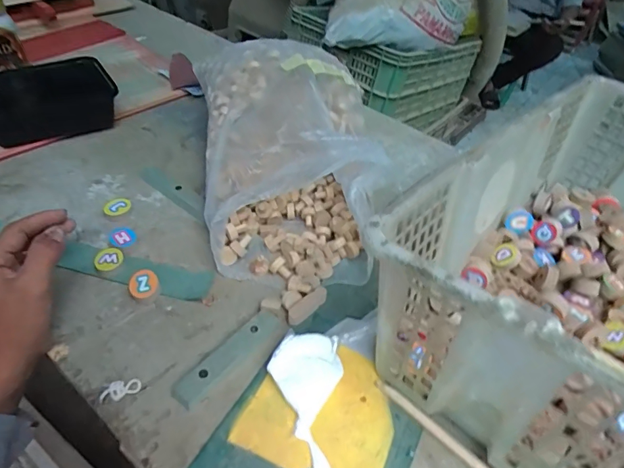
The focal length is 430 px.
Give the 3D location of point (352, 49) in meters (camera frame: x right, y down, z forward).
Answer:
(0.109, -0.493, 1.155)

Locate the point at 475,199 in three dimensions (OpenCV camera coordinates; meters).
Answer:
(0.159, -0.034, 0.419)

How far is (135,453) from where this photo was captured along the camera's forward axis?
33.9 centimetres

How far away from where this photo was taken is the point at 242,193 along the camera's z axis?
1.449 ft

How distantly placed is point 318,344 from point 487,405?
0.14m

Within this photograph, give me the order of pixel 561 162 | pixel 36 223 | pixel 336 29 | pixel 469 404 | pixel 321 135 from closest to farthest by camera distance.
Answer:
1. pixel 469 404
2. pixel 36 223
3. pixel 321 135
4. pixel 561 162
5. pixel 336 29

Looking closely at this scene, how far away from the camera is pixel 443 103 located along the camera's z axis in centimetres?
150.9

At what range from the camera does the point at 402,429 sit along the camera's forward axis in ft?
1.19

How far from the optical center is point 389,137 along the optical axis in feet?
2.29

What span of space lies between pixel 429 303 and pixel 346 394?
0.14 metres

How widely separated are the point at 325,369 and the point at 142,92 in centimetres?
64.4

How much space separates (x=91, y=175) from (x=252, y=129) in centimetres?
25.1

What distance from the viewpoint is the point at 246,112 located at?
1.667 ft

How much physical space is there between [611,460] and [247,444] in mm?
246

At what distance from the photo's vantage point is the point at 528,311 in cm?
23.8

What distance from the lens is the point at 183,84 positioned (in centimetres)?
77.2

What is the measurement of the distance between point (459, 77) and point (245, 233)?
1.30 meters

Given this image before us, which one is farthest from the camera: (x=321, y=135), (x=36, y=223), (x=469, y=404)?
(x=321, y=135)

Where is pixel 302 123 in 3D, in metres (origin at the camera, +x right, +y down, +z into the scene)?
(-0.011, -0.118, 0.465)

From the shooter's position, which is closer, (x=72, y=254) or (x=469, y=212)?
(x=469, y=212)

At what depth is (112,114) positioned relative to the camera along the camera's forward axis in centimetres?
66.0

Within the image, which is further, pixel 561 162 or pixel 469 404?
pixel 561 162

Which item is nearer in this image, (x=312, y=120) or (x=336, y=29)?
(x=312, y=120)
